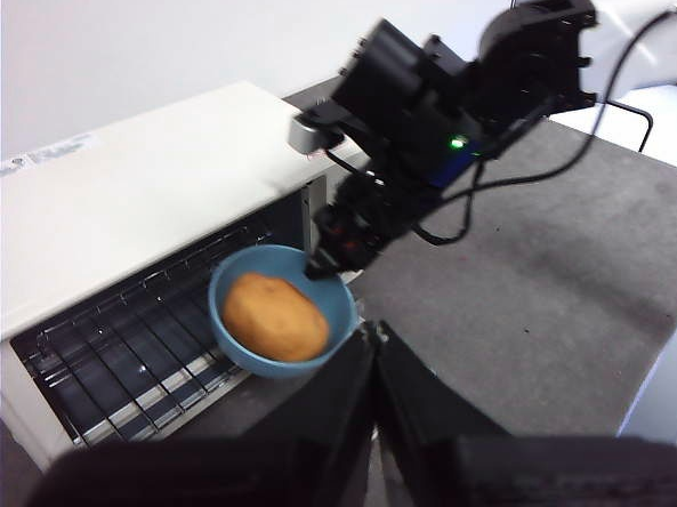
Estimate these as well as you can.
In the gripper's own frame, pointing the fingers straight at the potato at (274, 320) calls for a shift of 3 inches left and 6 inches down.
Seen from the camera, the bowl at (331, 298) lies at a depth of 20 inches.
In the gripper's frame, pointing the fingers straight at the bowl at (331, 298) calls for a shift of 2 inches left and 6 inches down.
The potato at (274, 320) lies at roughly 18 inches from the camera.
